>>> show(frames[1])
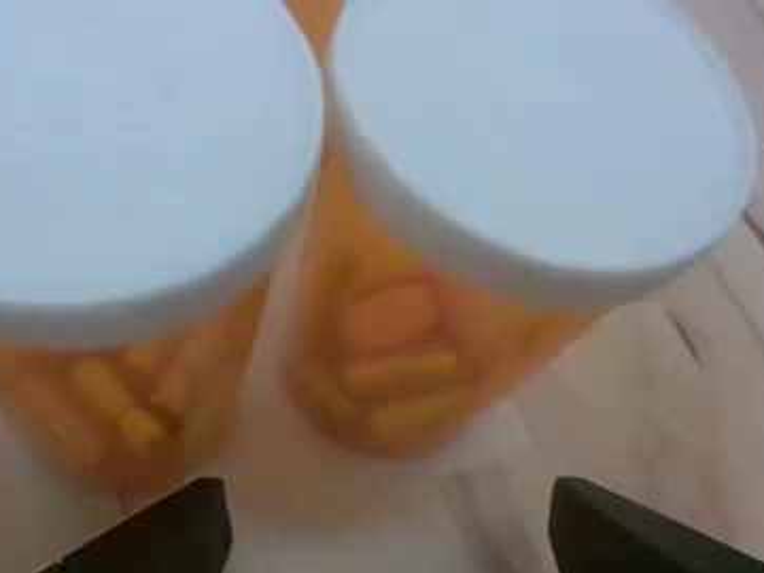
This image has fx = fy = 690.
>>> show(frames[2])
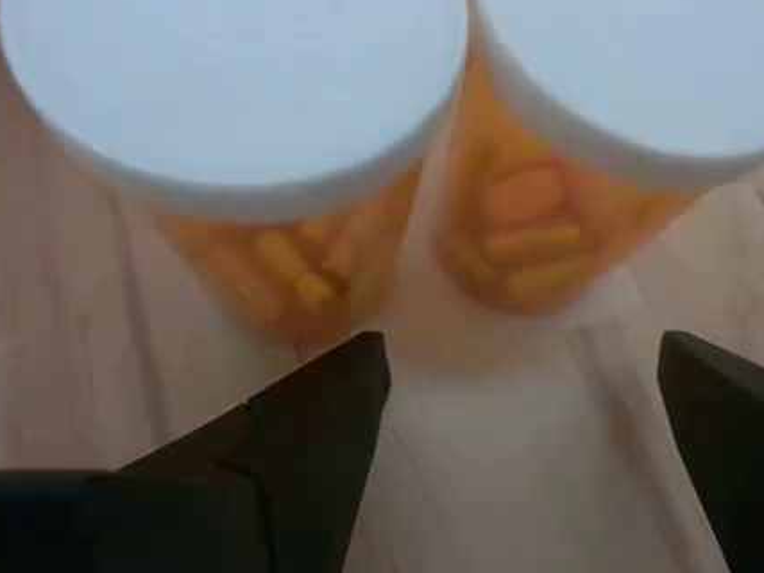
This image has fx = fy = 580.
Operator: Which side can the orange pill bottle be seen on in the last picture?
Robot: Right.
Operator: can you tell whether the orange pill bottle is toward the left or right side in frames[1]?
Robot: Right.
